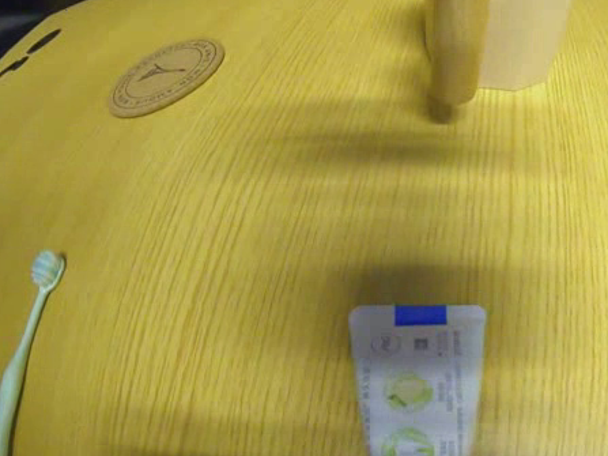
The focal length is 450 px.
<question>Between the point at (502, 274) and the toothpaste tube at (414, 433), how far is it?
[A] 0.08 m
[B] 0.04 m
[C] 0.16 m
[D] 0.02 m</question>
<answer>A</answer>
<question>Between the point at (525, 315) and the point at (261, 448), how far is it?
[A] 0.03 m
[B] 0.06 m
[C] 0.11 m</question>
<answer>C</answer>
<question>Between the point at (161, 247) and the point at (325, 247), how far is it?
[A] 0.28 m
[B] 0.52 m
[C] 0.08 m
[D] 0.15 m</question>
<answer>C</answer>
